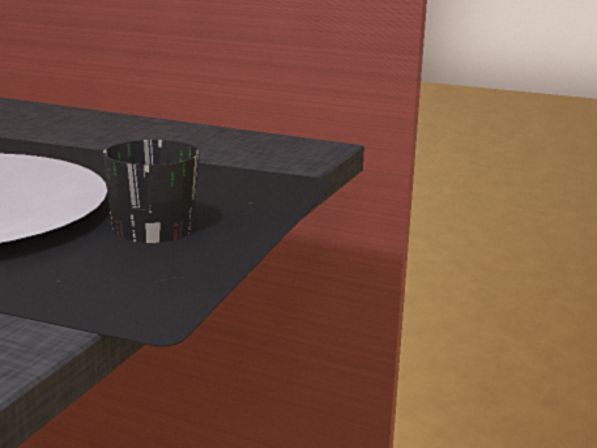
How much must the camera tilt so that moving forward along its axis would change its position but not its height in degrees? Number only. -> 20
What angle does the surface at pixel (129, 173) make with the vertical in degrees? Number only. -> 5
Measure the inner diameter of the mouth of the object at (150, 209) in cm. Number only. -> 6.6
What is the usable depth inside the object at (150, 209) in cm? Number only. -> 5.3
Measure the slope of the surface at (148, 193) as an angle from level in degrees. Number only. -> 85
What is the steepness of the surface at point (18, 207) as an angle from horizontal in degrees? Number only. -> 0
